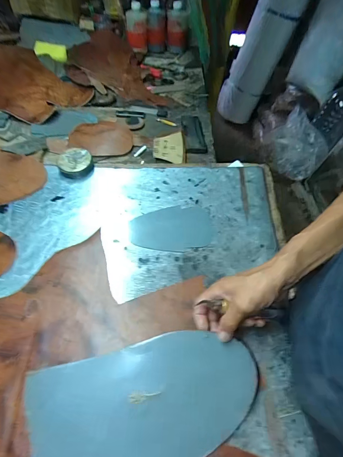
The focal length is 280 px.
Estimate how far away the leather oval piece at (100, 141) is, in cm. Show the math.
Edge pixels: (68, 139), (132, 139)
Actual size ≈ 16.9 cm
Apparent size = 132 - 68 = 64 px
Depth = focal length * actual size / apparent size = 280 * 16.9 / 64 = 73.9 cm
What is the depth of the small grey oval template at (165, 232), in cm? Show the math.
Edge pixels: (128, 235), (212, 225)
Actual size ≈ 16.6 cm
Apparent size = sqrt((212 - 128)^2 + (235 - 225)^2) = 85 px
Depth = focal length * actual size / apparent size = 280 * 16.6 / 85 = 54.7 cm
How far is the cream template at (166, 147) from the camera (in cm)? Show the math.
Edge pixels: (179, 130), (179, 164)
Actual size ≈ 8.6 cm
Apparent size = 164 - 130 = 34 px
Depth = focal length * actual size / apparent size = 280 * 8.6 / 34 = 70.8 cm
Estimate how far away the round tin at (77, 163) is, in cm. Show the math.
Edge pixels: (57, 163), (93, 163)
Actual size ≈ 8.2 cm
Apparent size = 93 - 57 = 36 px
Depth = focal length * actual size / apparent size = 280 * 8.2 / 36 = 63.8 cm
